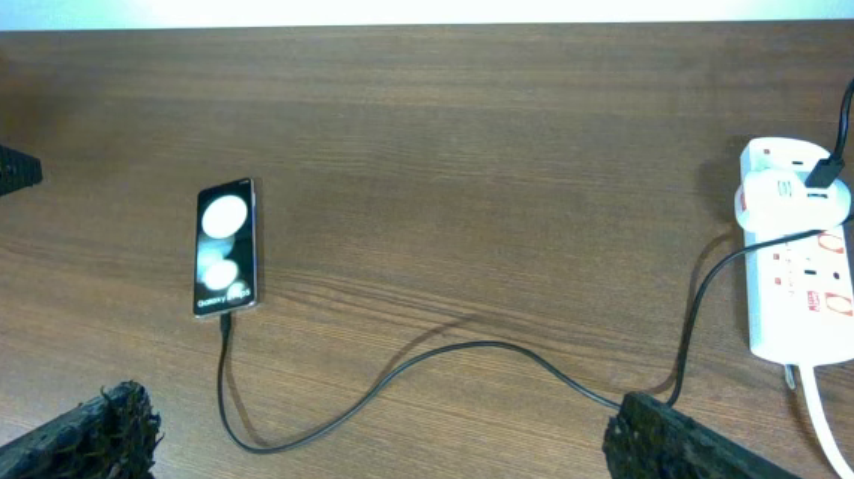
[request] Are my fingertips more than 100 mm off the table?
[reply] yes
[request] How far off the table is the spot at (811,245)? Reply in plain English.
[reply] Its height is 28 mm.
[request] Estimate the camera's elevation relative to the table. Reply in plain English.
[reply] It's 438 mm up.
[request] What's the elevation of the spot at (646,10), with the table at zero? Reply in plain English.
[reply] It's 16 mm up.
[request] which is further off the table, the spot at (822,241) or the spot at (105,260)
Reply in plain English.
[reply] It's the spot at (822,241).
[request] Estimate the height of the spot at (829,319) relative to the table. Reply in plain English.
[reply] It's 28 mm up.
